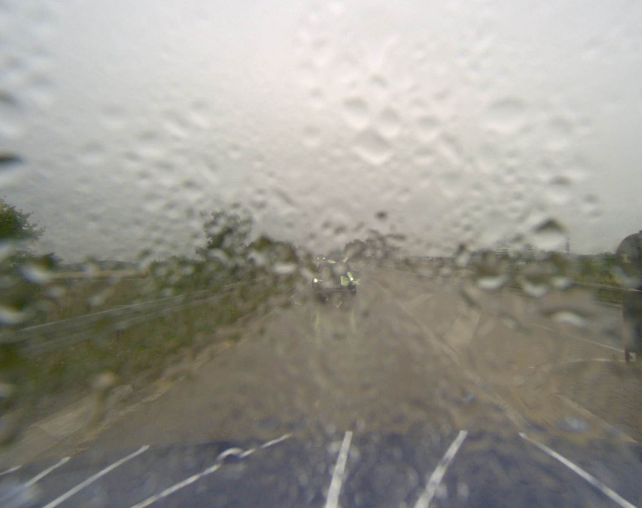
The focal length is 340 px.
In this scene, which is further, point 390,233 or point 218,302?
point 390,233

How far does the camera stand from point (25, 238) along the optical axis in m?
8.91

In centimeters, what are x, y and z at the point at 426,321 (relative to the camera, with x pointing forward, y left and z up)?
(837, -271, -172)

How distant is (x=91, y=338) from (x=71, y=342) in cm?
41

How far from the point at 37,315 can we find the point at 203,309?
5.84 metres

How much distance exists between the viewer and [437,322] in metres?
8.30

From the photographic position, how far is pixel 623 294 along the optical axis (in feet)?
10.3

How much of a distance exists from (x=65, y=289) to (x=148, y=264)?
2.60 meters

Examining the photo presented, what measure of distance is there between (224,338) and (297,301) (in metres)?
6.23

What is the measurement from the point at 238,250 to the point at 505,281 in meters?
16.4

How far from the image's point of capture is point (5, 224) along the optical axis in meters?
9.11

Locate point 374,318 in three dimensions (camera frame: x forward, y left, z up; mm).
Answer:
(9096, -1507, -1762)

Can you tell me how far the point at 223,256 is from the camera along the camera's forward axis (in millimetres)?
23253

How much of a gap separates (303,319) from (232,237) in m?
14.1

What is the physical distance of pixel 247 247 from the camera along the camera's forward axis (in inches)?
925

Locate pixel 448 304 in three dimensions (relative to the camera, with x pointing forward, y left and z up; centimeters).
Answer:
(1107, -434, -170)

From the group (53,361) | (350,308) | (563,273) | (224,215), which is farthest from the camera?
(224,215)

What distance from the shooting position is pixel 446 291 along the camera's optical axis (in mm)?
15235

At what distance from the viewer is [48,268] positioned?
29.4 ft

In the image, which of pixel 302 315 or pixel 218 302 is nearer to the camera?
pixel 218 302

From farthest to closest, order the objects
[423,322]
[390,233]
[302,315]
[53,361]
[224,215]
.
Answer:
[390,233], [224,215], [302,315], [423,322], [53,361]

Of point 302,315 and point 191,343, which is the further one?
point 302,315

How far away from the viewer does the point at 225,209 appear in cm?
2341
